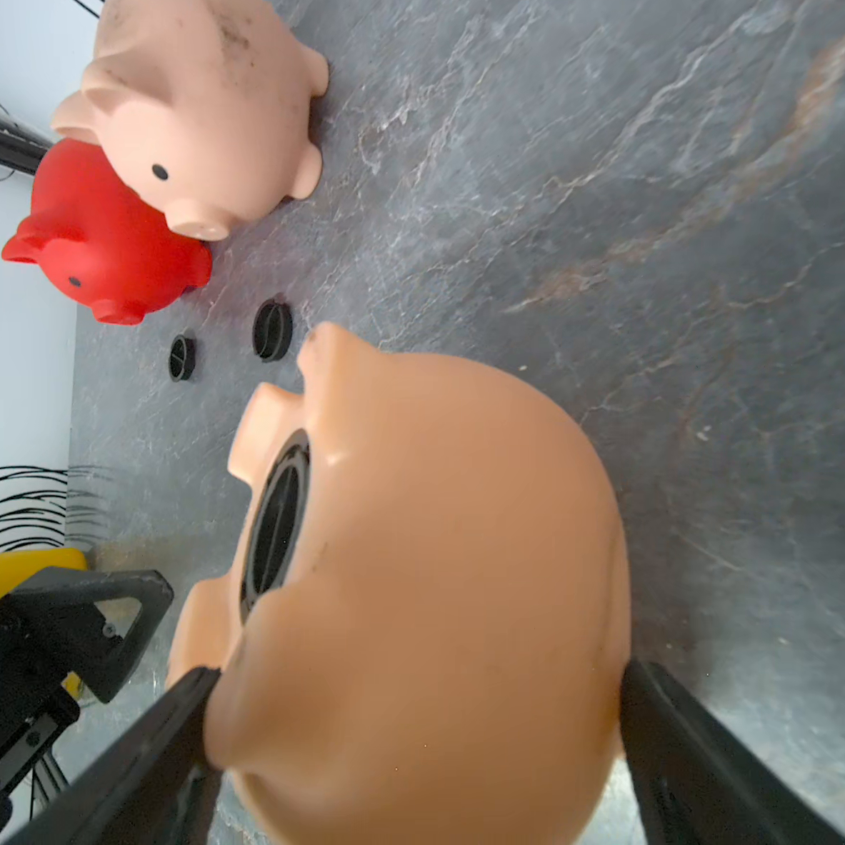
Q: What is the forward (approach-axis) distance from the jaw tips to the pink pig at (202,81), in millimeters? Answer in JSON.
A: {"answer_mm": 188}
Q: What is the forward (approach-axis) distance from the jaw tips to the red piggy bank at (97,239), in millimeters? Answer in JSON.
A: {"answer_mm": 254}
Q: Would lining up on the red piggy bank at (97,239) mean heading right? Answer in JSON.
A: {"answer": false}
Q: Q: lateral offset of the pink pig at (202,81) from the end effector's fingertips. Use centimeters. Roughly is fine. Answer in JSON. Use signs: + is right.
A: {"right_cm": -10}
